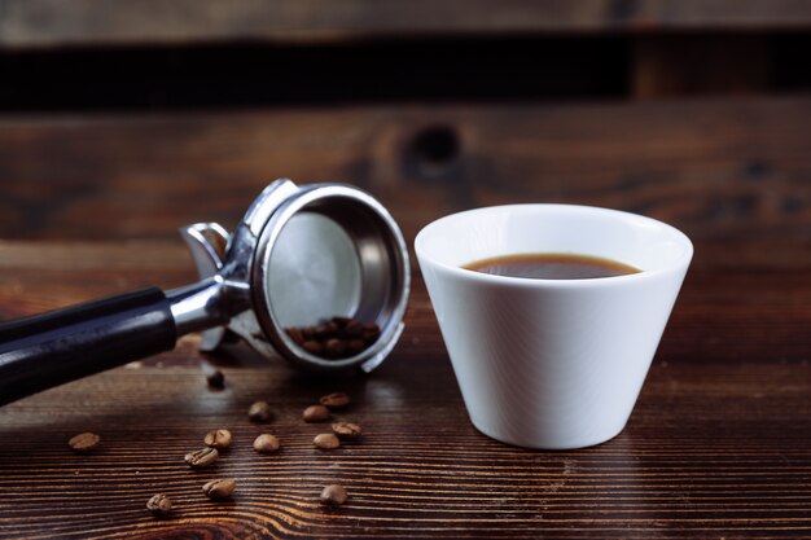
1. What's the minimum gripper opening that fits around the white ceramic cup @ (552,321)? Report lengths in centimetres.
~7.9 centimetres
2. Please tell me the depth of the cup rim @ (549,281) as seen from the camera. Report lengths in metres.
~0.465 metres
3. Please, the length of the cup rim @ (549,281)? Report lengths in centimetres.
~9.0 centimetres
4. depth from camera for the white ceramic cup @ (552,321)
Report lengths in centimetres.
~47.2 centimetres
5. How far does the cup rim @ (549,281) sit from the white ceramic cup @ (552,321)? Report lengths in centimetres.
~1.4 centimetres
